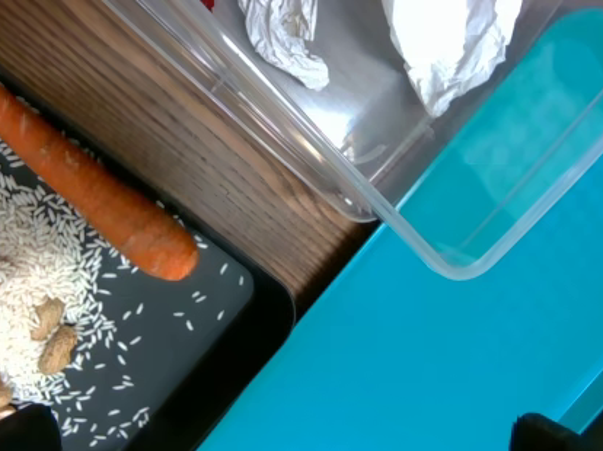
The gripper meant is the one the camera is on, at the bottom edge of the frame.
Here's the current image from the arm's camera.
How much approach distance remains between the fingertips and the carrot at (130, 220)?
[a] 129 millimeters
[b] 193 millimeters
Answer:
[a]
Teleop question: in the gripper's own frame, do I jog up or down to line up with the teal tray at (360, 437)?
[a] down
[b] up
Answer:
[a]
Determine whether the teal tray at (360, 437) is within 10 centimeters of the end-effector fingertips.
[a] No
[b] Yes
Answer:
[a]
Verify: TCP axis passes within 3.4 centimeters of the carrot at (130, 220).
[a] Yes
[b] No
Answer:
[b]
